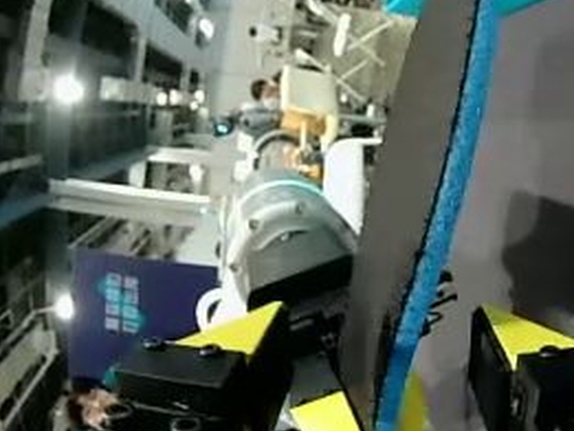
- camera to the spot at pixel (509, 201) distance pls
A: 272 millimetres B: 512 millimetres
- B
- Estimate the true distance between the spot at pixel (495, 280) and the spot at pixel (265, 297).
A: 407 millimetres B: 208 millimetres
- A
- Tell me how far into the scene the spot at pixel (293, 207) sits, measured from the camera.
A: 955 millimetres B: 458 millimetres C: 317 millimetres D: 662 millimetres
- C
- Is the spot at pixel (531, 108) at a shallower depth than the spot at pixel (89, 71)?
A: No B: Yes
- B
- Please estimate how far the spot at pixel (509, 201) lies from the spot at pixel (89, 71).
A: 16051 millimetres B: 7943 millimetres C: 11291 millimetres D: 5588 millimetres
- B
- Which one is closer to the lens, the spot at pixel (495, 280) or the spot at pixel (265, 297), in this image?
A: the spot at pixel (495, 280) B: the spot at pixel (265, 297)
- B
